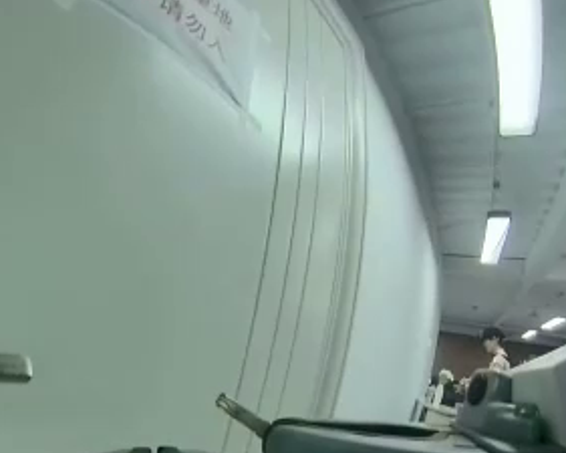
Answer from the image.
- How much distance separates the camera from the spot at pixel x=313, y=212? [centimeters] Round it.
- 68 centimeters
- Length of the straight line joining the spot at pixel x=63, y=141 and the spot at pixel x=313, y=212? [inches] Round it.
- 20 inches
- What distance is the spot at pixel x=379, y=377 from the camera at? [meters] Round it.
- 1.22 meters
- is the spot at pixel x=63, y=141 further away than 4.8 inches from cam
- Yes
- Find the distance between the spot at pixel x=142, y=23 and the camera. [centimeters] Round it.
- 35 centimeters
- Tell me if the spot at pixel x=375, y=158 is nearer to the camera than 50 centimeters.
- No
